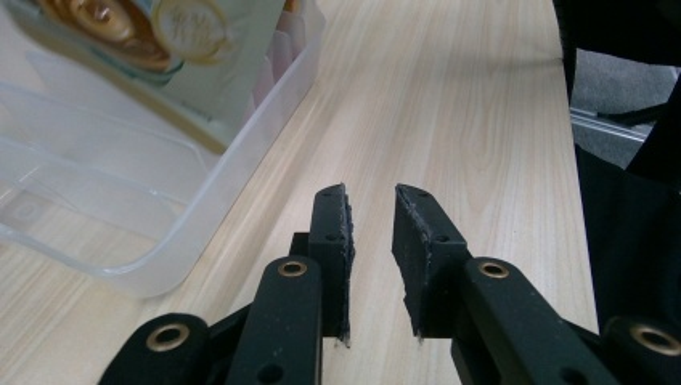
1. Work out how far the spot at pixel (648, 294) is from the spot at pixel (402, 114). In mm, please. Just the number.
217
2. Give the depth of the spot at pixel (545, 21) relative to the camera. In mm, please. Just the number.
373
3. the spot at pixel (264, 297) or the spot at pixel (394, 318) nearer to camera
spot at pixel (264, 297)
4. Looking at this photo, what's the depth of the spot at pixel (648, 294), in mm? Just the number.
244
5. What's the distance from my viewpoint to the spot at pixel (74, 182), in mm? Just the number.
171
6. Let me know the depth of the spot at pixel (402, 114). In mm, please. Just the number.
272
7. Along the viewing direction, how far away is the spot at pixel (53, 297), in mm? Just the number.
175
